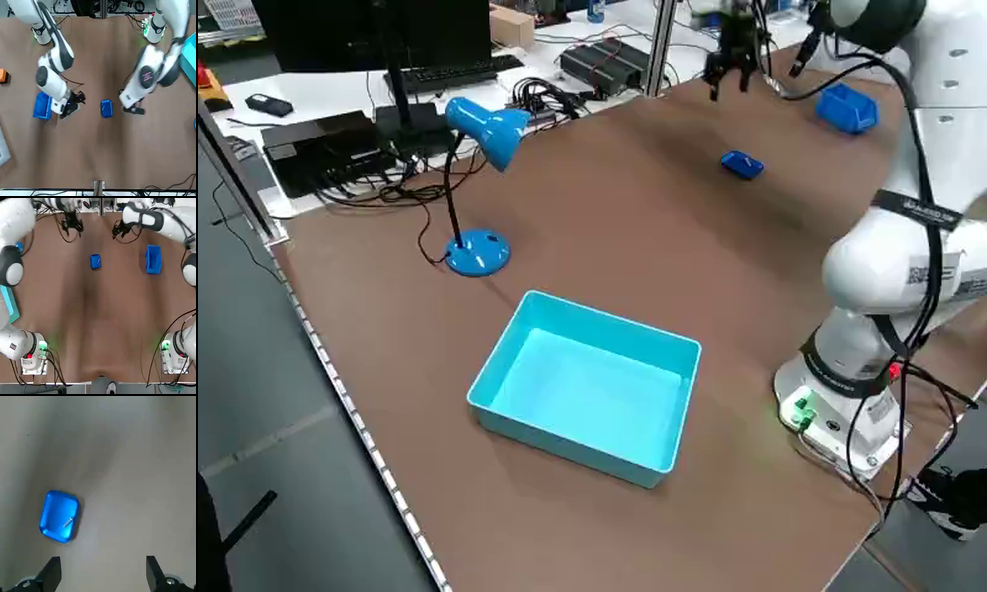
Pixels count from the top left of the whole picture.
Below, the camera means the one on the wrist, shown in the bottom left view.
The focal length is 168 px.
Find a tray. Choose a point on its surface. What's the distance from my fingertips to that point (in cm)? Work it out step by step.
Where the fingertips would meet: pixel (104, 559), depth ≈ 15.6 cm
Tray: pixel (60, 516), depth ≈ 37.8 cm
Ahead = object depth − fingertip depth = 37.8 − 15.6 = 22.2 cm
Right of the fingertips ≈ -11.2 cm
Down from the fingertips ≈ -1.8 cm
Total distance = √(ahead² + right² + down²) = √(22.2² + (-11.2)² + (-1.8)²) = 24.9 cm
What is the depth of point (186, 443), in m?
0.30
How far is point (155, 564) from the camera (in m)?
0.12
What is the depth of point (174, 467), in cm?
30.9
